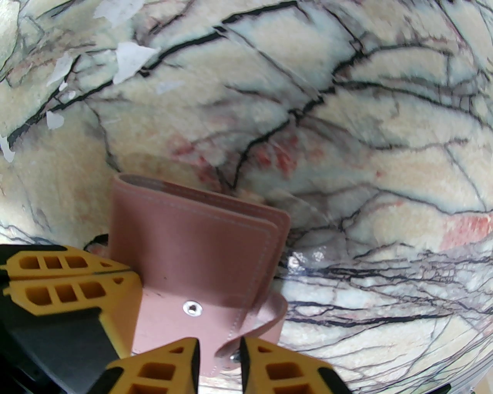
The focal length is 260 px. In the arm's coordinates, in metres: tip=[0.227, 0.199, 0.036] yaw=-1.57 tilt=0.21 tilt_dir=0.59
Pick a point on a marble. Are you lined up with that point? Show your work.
Marble: pixel (348, 115)
Where the gripper would land: (232, 300)
Gap right in the image ≈ 0.048 m
Gap up in the image ≈ 0.078 m
Image right, in the arm's axes = (cos(yaw), sin(yaw)) = (cos(-1.57), sin(-1.57)) = (0.001, -1.000)
Image up, in the arm's axes = (-sin(yaw), cos(yaw)) = (1.000, 0.001)
Move = gap right × image right + gap up × image up = 0.048 × (0.001, -1.000) + 0.078 × (1.000, 0.001) = (0.078, -0.048) m
New position = tip + move = (0.227, 0.199) + (0.078, -0.048) = (0.305, 0.151) m
Distance to move = √(0.078² + (-0.048)²) = 0.092 m
Lined up (within 0.02 m)? 0.092 ≥ 0.02, so no
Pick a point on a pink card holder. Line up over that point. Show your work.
Pink card holder: pixel (204, 252)
Where the gripper would land: (232, 300)
Gap right in the image ≈ -0.012 m
Gap up in the image ≈ 0.022 m
Image right, in the arm's axes = (cos(yaw), sin(yaw)) = (cos(-1.57), sin(-1.57)) = (0.001, -1.000)
Image up, in the arm's axes = (-sin(yaw), cos(yaw)) = (1.000, 0.001)
Move = gap right × image right + gap up × image up = -0.012 × (0.001, -1.000) + 0.022 × (1.000, 0.001) = (0.022, 0.012) m
New position = tip + move = (0.227, 0.199) + (0.022, 0.012) = (0.249, 0.211) m
Distance to move = √(0.022² + 0.012²) = 0.025 m
Lined up already (within 0.02 m)? 0.025 ≥ 0.02, so no
